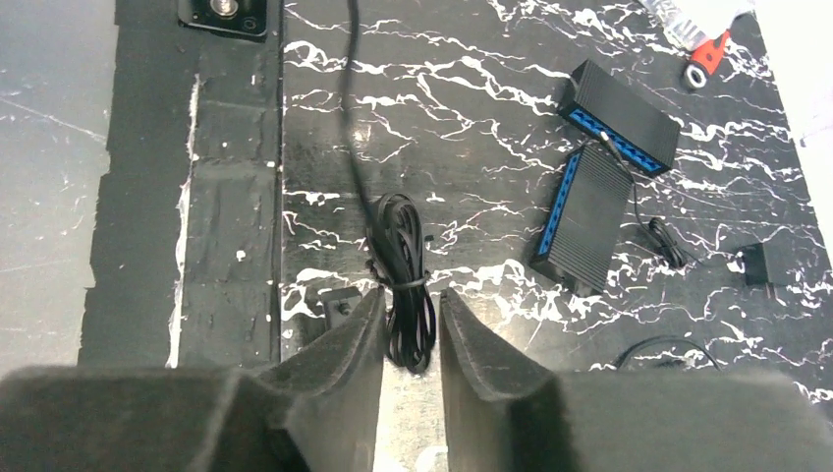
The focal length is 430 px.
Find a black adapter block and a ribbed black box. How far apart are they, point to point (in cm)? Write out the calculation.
Black adapter block: at (764, 261), depth ≈ 48.7 cm
Ribbed black box: at (580, 235), depth ≈ 39.8 cm
Offset in the image plane ≈ 25.1 cm
Depth offset = 48.7 - 39.8 = 8.9 cm
Straight-line distance = sqrt(offset in the image plane^2 + depth offset^2) = sqrt(25.1^2 + 8.9^2) = 26.6 cm
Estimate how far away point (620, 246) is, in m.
0.447
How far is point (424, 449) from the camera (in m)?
0.329
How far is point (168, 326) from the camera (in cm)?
29.1
